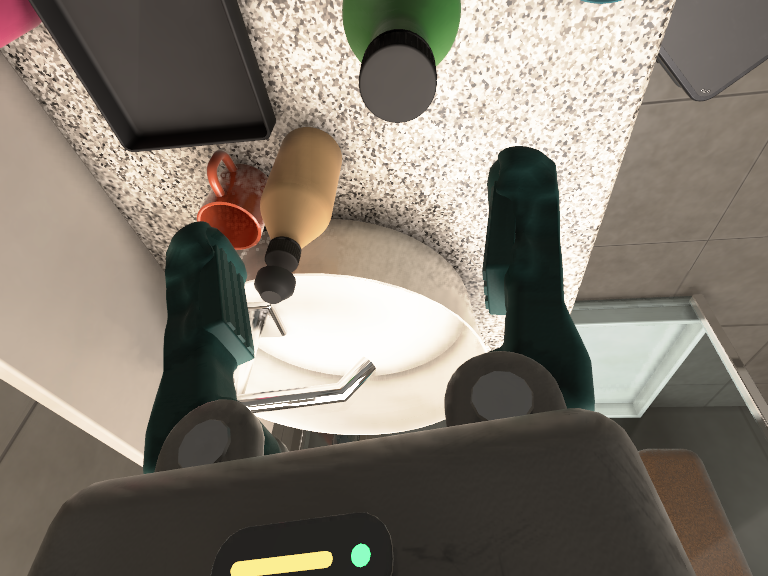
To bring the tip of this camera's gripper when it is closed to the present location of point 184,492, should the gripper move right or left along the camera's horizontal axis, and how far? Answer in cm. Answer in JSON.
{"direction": "left", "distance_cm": 1.6}

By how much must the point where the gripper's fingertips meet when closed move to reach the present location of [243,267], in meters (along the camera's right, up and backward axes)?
(-0.034, -0.015, -0.003)

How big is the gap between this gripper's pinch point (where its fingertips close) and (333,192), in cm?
35.7

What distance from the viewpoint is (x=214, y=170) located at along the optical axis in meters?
0.47

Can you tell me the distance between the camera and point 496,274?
86 mm

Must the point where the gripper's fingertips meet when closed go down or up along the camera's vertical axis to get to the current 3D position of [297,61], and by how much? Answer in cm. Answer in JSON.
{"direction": "up", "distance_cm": 21.8}

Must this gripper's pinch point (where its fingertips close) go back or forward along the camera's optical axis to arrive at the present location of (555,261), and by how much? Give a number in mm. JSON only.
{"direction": "back", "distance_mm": 38}

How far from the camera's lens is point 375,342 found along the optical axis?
819mm

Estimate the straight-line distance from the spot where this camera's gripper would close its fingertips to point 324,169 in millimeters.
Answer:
359

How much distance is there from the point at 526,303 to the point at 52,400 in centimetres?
59.8

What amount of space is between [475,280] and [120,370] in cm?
54.2

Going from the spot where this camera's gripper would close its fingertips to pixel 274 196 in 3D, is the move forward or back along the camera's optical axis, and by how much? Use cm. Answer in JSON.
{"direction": "forward", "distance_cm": 30.0}

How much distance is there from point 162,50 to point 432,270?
398 millimetres

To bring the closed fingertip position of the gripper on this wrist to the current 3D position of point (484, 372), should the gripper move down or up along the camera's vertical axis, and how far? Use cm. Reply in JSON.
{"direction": "down", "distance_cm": 3.4}

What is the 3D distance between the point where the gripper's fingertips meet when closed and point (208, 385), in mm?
61

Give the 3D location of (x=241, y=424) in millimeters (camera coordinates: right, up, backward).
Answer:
(-25, -24, -73)

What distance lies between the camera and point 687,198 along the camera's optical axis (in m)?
1.54

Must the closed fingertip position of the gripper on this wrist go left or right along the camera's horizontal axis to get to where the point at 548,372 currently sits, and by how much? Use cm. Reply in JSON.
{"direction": "right", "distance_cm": 3.4}

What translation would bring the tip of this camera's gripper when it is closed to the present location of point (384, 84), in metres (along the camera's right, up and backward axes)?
(0.008, 0.077, -0.083)

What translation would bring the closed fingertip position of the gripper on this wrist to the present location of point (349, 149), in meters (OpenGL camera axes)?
(-0.035, 0.150, -0.398)
